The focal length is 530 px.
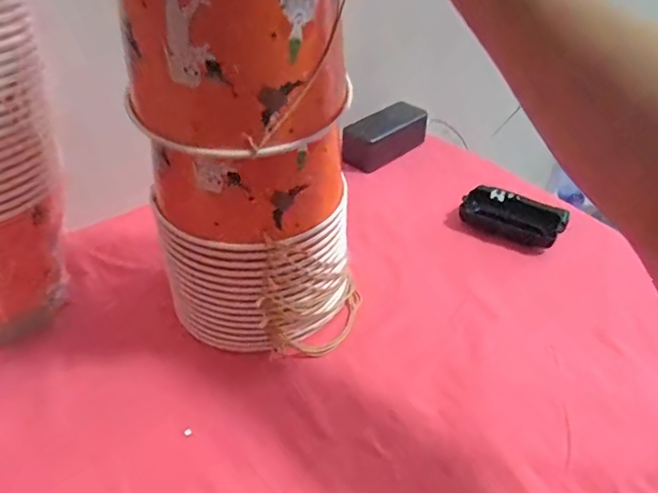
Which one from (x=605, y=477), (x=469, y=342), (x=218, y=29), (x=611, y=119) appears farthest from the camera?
(x=469, y=342)

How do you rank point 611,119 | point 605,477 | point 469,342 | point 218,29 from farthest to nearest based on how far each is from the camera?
point 469,342, point 605,477, point 218,29, point 611,119

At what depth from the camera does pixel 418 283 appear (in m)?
0.547

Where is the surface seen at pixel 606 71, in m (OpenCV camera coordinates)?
(0.130, -0.082, 0.245)

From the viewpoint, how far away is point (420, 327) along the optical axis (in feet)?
1.622

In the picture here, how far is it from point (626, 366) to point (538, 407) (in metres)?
0.103

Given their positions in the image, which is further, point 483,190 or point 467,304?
point 483,190

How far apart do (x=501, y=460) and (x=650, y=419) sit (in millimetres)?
136

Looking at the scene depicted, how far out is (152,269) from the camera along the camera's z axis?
0.537m

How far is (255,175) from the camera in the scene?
1.220 ft

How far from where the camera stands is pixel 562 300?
0.539 m

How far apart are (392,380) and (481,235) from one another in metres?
0.240

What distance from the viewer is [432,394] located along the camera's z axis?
1.432 feet

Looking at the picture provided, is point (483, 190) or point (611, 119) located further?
point (483, 190)

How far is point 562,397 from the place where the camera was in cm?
44.2

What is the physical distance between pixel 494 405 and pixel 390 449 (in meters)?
0.096

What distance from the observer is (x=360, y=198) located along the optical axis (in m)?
0.658

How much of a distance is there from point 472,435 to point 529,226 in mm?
289

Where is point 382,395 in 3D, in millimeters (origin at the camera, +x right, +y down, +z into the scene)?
(44, 122, 436)

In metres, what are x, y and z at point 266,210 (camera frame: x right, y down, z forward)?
(-0.045, -0.026, 0.391)

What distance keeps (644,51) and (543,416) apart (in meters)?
0.300

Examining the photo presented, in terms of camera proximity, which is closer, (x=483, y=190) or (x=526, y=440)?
(x=526, y=440)

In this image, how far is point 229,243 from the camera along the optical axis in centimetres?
40.1
